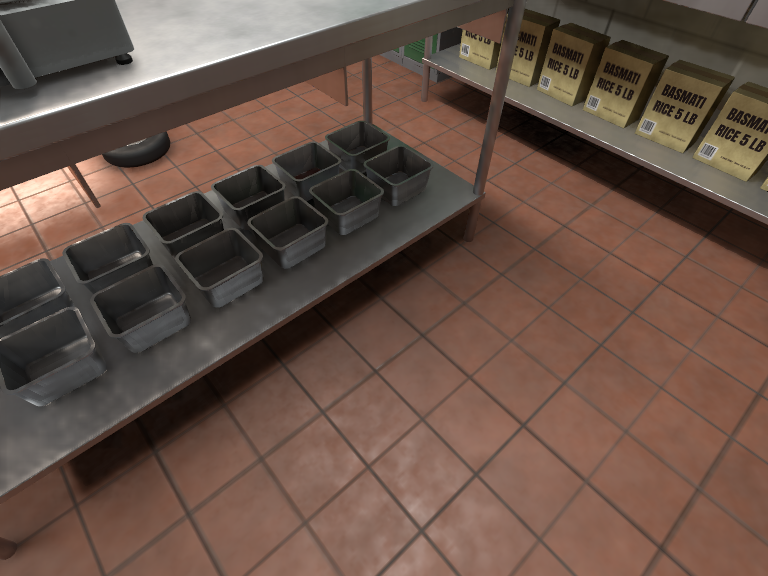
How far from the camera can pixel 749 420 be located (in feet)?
4.054

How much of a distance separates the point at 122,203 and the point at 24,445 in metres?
1.162

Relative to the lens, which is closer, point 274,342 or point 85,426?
point 85,426

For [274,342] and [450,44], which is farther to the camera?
[450,44]

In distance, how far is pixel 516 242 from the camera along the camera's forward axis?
169.6 cm

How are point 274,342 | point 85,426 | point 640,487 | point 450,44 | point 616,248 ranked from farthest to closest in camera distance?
point 450,44 > point 616,248 > point 274,342 > point 640,487 > point 85,426

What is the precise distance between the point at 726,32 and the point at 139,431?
8.590 ft

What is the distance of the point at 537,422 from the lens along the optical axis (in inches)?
48.32

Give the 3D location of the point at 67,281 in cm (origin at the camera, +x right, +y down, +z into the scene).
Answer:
(-90.7, -1.9, 125.5)

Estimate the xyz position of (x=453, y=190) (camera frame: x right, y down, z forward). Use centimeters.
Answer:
(24.4, -34.3, 154.1)

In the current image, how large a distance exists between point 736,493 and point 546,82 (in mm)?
1691

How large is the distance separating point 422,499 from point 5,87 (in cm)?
112.2

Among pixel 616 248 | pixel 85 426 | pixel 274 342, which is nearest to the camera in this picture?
pixel 85 426

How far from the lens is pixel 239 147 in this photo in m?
2.106

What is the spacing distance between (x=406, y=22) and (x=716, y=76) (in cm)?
136.6

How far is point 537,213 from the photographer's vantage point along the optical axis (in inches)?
71.17

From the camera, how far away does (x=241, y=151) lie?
6.837 ft

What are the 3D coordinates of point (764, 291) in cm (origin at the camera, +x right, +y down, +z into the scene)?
(134.2, 1.2, 154.4)

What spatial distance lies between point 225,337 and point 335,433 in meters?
0.394

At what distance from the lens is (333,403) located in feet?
4.132

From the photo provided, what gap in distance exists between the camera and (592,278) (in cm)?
157.8

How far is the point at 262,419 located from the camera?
122.7 centimetres

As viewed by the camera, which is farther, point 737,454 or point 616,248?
point 616,248
